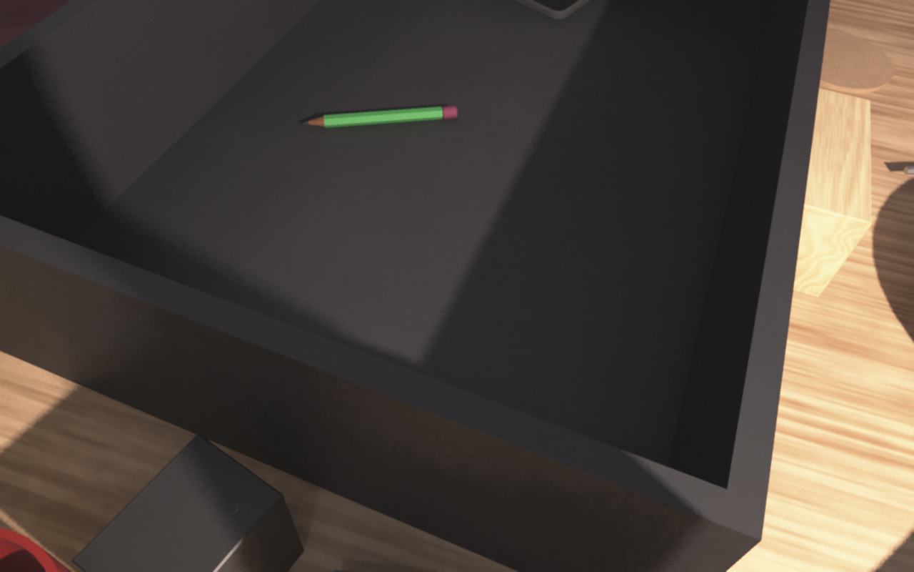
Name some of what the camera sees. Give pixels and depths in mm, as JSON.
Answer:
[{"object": "coaster", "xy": [854, 64], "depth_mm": 596}]

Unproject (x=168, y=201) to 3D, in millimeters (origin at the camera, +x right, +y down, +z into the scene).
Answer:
(-189, -56, 462)

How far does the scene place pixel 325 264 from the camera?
434 mm

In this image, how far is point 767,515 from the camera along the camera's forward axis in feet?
1.15

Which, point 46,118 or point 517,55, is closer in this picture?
point 46,118

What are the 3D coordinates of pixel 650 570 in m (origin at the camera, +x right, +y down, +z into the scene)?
(0.074, 0.109, 0.269)

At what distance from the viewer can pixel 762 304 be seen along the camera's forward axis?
280 mm

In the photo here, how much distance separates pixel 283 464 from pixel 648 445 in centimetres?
18.7

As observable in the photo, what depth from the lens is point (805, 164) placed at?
1.097 ft

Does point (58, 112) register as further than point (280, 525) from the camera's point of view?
Yes

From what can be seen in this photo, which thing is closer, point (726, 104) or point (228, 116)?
point (228, 116)

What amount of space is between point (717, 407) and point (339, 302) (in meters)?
0.22

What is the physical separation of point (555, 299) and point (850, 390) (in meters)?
0.17

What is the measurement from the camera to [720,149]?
520 mm

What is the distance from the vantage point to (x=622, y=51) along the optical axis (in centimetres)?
59.4

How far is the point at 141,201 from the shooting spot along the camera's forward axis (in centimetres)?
46.0

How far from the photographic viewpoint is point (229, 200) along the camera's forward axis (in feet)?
1.52

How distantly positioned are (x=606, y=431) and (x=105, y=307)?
248mm
